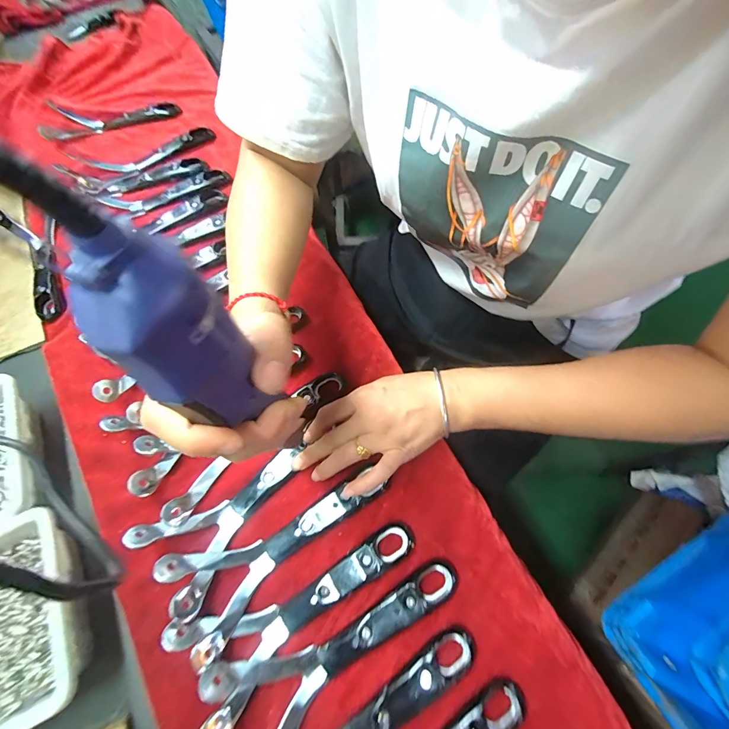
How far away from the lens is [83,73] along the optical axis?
64.8 cm

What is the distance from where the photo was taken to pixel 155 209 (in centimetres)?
50.1

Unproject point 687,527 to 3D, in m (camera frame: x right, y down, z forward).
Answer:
(0.531, 0.268, 0.603)

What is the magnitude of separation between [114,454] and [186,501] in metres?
0.10

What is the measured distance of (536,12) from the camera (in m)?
0.16

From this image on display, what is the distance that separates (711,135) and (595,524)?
0.92 metres

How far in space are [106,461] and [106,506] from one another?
4.6 cm

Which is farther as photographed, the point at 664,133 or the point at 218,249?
the point at 218,249

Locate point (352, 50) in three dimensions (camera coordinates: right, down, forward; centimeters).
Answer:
(-0.7, -20.2, 23.6)

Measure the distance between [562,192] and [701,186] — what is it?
61mm

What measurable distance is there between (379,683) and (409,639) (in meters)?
0.04

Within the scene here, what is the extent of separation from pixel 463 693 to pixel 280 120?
468mm

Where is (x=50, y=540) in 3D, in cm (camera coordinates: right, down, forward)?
(-25.7, 14.4, 30.0)

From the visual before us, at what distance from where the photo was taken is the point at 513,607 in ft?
0.99

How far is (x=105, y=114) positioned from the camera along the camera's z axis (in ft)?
1.94

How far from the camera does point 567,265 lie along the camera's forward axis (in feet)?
0.78

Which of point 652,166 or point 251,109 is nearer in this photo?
point 652,166

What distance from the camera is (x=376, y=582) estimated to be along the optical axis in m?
0.31

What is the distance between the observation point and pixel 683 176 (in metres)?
0.18

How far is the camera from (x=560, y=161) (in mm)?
202

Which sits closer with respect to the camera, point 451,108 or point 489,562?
point 451,108

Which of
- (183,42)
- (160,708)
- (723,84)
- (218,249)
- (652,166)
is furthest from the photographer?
(183,42)

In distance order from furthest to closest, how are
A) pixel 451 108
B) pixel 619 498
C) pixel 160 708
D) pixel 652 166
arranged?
pixel 619 498 → pixel 160 708 → pixel 451 108 → pixel 652 166
